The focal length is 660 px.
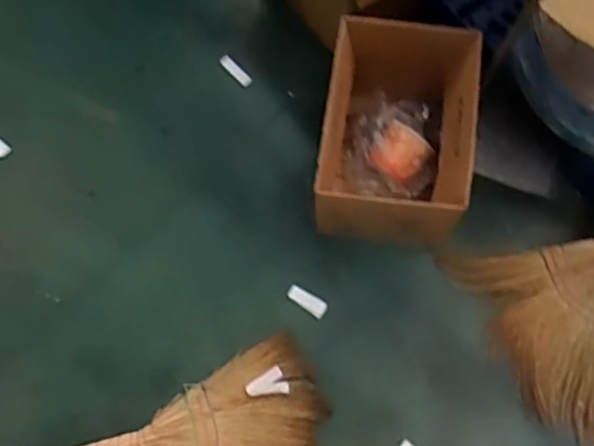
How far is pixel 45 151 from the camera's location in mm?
1545

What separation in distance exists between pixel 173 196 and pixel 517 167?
775 mm

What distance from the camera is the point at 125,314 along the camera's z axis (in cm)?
144.3

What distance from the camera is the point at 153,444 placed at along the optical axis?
1319 millimetres

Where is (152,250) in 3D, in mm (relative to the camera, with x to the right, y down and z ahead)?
(-322, 62, 1467)

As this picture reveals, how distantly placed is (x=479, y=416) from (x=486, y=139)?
0.604 meters

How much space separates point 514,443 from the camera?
1.335 metres

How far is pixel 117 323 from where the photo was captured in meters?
1.440

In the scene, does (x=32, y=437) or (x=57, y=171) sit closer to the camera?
(x=32, y=437)

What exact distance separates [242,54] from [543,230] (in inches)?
31.67

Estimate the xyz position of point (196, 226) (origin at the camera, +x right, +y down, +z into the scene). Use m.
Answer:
(-0.226, 0.009, 1.478)

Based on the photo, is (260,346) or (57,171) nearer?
(260,346)

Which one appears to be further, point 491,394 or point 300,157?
point 300,157

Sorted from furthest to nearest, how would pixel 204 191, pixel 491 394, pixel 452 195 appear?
pixel 204 191 > pixel 491 394 > pixel 452 195

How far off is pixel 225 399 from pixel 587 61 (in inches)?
37.07

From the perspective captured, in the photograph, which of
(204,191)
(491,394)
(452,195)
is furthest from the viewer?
(204,191)

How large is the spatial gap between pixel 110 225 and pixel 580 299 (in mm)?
1008

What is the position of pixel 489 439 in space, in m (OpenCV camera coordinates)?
(0.392, 0.440, 1.336)

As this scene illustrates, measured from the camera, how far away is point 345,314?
1.406m

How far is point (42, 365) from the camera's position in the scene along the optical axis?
1.423 m

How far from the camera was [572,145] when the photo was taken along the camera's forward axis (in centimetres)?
133.9

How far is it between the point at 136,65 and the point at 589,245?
1.143 meters

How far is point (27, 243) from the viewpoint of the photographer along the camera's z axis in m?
1.482
